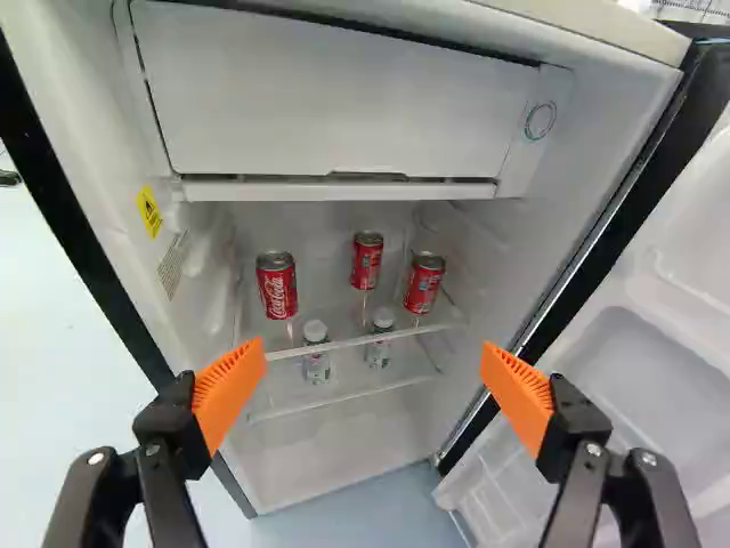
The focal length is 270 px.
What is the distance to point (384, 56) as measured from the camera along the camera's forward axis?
212mm

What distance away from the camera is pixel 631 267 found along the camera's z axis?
0.733 ft

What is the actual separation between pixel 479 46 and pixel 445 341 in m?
0.485

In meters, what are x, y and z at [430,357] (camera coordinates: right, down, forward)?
(0.129, 0.171, 0.645)

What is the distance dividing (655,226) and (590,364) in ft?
0.503

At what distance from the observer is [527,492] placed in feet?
1.236

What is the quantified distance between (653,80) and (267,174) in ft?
1.128

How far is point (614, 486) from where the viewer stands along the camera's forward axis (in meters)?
0.099

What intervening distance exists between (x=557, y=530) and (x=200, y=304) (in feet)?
1.058

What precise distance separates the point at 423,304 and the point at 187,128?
0.389 metres

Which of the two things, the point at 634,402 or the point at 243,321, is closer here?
the point at 634,402

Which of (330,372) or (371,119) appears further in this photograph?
(330,372)

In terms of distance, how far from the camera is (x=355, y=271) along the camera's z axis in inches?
20.17

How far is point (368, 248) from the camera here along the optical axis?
478 mm

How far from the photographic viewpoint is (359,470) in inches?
24.99

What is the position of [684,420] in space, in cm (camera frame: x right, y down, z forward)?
(26.5, 11.5, 22.3)

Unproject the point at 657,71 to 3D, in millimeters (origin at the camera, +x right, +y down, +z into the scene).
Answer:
(224, -171, 204)

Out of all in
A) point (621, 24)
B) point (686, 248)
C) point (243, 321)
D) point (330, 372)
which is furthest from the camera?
point (330, 372)

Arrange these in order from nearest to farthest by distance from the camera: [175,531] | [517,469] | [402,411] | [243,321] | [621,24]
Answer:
[175,531] < [621,24] < [517,469] < [243,321] < [402,411]

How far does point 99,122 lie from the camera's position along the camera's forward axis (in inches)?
5.63

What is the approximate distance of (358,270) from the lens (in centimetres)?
50.6

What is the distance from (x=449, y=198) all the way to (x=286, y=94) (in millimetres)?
202

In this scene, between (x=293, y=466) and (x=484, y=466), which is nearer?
(x=484, y=466)
